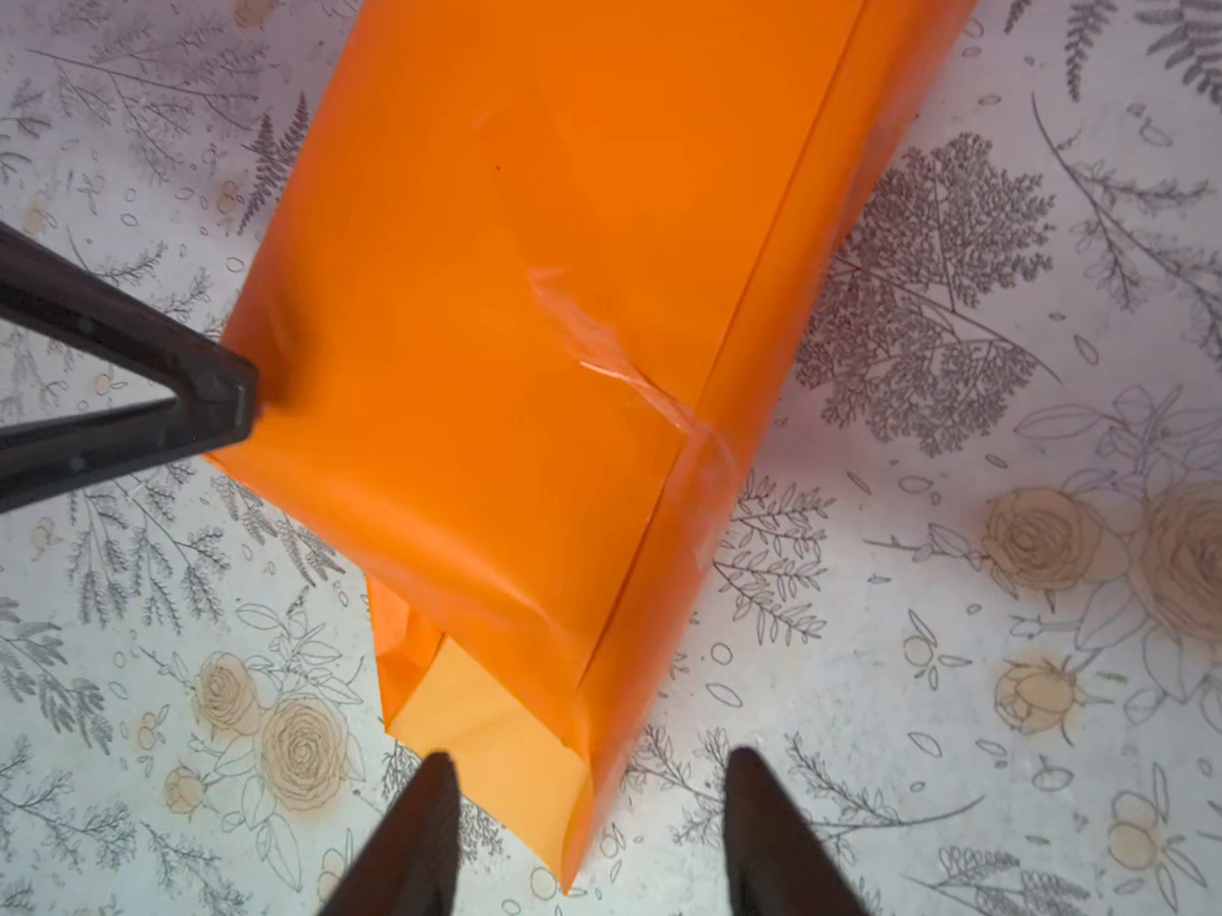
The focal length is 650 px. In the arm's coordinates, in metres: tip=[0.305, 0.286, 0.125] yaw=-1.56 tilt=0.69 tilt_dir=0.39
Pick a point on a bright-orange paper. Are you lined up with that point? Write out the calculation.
Bright-orange paper: pixel (578, 260)
Spot straight below the gripper: (691, 655)
Gap right in the picture ~ -0.009 m
Gap up in the picture ~ 0.088 m
Picture right, in the arm's axes = (cos(yaw), sin(yaw)) = (cos(-1.56), sin(-1.56)) = (0.011, -1.000)
Picture up, in the arm's axes = (-sin(yaw), cos(yaw)) = (1.000, 0.011)
Move = gap right * picture right + gap up * picture up = -0.009 * (0.011, -1.000) + 0.088 * (1.000, 0.011) = (0.088, 0.010) m
Goal = tip + move = (0.305, 0.286) + (0.088, 0.010) = (0.393, 0.296) m
Length of the move = sqrt(0.088**2 + 0.010**2) = 0.089 m
Lined up (within 0.02 m)? 0.089 >= 0.02, so no
